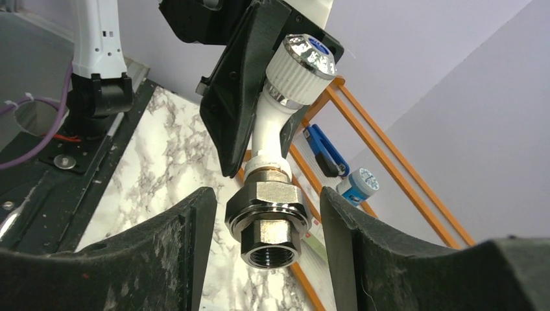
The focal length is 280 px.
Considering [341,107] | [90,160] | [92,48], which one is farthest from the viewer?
[341,107]

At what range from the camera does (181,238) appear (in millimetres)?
96

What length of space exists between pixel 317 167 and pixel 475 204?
38.6cm

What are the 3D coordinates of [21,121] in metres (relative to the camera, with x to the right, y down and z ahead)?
(-0.434, -0.061, 0.474)

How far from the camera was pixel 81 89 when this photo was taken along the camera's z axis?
43.5cm

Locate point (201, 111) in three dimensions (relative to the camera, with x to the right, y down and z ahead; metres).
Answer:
(-0.058, -0.036, 0.218)

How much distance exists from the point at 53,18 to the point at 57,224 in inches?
20.25

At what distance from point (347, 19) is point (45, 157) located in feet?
2.303

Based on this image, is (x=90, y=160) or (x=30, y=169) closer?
(x=30, y=169)

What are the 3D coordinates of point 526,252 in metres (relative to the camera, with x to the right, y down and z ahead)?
(0.030, 0.011, 0.033)

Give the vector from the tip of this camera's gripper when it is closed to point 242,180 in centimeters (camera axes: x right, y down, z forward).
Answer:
(-7.9, 3.8, 54.5)

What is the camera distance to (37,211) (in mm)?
409

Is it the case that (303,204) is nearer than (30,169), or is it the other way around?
(303,204)

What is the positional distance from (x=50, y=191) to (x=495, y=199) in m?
0.870

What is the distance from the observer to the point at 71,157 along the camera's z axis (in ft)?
1.582

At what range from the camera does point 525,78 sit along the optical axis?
0.661 metres

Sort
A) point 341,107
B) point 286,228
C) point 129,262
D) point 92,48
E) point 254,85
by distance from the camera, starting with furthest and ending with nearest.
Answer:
point 341,107 → point 92,48 → point 254,85 → point 286,228 → point 129,262

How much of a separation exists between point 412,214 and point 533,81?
1.387 ft

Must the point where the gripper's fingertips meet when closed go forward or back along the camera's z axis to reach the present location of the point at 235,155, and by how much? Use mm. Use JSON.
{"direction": "forward", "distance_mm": 24}

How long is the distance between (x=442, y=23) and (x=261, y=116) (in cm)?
78.0

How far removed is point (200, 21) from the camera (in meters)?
0.287

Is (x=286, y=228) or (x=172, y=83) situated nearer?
(x=286, y=228)

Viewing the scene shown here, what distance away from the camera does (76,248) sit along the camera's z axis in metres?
0.410

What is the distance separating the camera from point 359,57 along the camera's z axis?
0.778m

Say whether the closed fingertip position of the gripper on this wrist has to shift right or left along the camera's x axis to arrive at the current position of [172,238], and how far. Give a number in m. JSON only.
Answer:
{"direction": "left", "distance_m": 0.028}

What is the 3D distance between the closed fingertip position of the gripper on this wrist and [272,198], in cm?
2.5

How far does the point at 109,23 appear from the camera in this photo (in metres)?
0.420
